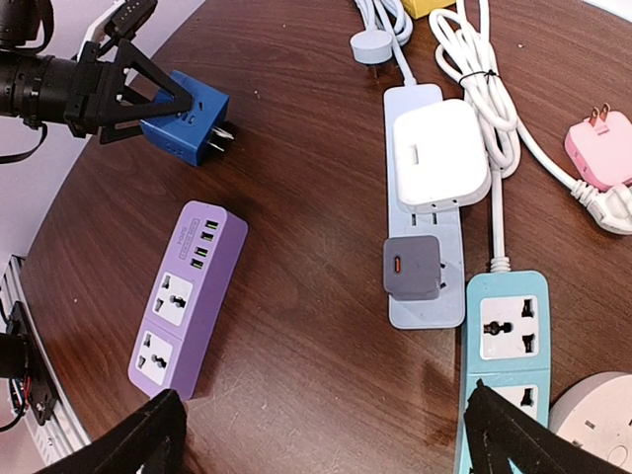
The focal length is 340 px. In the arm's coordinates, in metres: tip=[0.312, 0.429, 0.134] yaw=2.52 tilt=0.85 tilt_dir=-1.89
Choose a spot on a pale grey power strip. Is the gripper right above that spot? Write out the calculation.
Pale grey power strip: at (444, 311)
Spot straight below the gripper: (386, 386)
Offset right in the picture ≈ 0.041 m
Offset up in the picture ≈ 0.041 m
Picture right, in the arm's axes = (cos(yaw), sin(yaw)) = (cos(2.52), sin(2.52)) = (-0.813, 0.582)
Picture up, in the arm's axes = (-sin(yaw), cos(yaw)) = (-0.582, -0.813)
Move = offset right * picture right + offset up * picture up = 0.041 * (-0.813, 0.582) + 0.041 * (-0.582, -0.813) = (-0.057, -0.009) m
Target = tip + move = (0.312, 0.429) + (-0.057, -0.009) = (0.255, 0.420) m
Length of the move = sqrt((-0.057)^2 + (-0.009)^2) = 0.058 m
Lined up (within 0.02 m)? 0.058 >= 0.02, so no
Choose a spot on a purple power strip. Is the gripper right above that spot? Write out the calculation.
Purple power strip: at (207, 241)
Spot straight below the gripper: (386, 386)
Offset right in the picture ≈ -0.119 m
Offset up in the picture ≈ 0.102 m
Picture right, in the arm's axes = (cos(yaw), sin(yaw)) = (cos(2.52), sin(2.52)) = (-0.813, 0.582)
Picture up, in the arm's axes = (-sin(yaw), cos(yaw)) = (-0.582, -0.813)
Move = offset right * picture right + offset up * picture up = -0.119 * (-0.813, 0.582) + 0.102 * (-0.582, -0.813) = (0.037, -0.152) m
Target = tip + move = (0.312, 0.429) + (0.037, -0.152) = (0.349, 0.277) m
Length of the move = sqrt(0.037^2 + (-0.152)^2) = 0.156 m
Lined up (within 0.02 m)? 0.156 >= 0.02, so no
